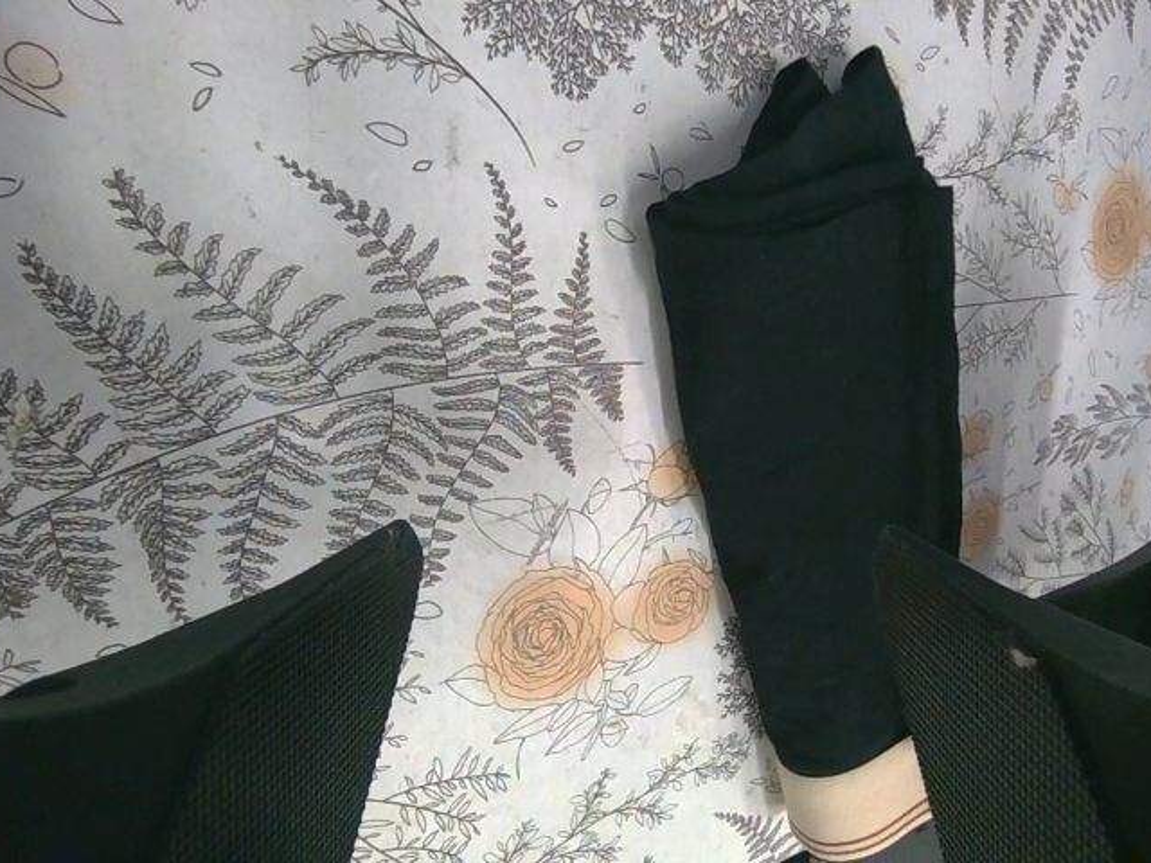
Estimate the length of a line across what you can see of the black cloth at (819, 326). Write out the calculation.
Real size ≈ 21.1 cm
Endpoints: (777, 78), (891, 746)
Size in pixels = √((891 - 777)² + (746 - 78)²) = 678 px
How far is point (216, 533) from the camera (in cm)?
15.9
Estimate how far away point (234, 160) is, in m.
0.148
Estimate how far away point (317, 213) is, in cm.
15.7
